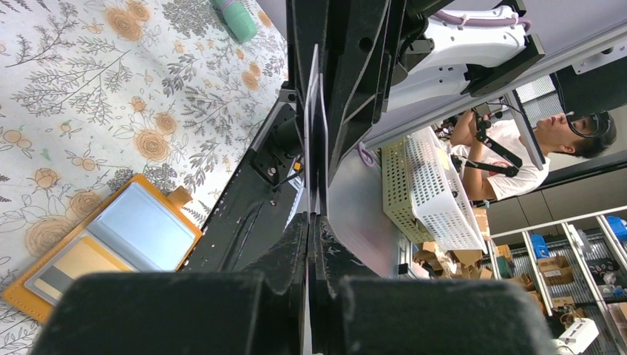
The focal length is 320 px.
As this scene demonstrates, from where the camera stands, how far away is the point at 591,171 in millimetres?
3571

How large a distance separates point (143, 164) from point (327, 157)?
29.6cm

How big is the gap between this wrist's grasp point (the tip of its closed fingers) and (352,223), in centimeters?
57.2

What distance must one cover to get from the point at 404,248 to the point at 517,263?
337.0 cm

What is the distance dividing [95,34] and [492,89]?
55.6 cm

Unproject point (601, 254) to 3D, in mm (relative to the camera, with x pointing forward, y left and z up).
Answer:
(3252, -2962, -764)

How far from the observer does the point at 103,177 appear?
329 mm

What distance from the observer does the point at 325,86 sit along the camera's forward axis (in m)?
0.17

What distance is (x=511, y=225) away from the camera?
461.5cm

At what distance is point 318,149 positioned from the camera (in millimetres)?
160

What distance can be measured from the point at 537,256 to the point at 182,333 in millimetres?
4266

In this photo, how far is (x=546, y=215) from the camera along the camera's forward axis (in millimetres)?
4379

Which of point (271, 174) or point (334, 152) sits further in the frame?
point (271, 174)

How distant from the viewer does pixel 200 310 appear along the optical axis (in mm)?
31

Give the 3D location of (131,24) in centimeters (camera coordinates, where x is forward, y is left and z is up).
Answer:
(42.5, 24.7, 21.2)

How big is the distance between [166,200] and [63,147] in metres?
0.11

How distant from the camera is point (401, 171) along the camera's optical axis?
89.5cm

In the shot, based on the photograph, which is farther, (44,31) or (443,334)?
(44,31)

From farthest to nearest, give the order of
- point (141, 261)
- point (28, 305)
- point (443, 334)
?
point (141, 261), point (28, 305), point (443, 334)

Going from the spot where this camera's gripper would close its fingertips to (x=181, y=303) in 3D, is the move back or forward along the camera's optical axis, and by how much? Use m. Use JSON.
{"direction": "back", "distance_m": 0.118}

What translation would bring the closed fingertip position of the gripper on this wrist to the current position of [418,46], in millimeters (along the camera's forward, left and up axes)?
(170, -106, 155)

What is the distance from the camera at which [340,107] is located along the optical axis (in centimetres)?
17.0

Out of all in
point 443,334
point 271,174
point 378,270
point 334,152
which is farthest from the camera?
point 378,270

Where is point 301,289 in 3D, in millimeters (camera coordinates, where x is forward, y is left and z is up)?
(66, 3, -23)

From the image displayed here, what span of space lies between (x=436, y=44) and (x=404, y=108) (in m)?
0.50

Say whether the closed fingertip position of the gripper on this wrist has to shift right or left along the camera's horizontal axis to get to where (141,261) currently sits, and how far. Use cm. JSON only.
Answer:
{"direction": "left", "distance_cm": 17.5}

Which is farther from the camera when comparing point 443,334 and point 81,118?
point 81,118
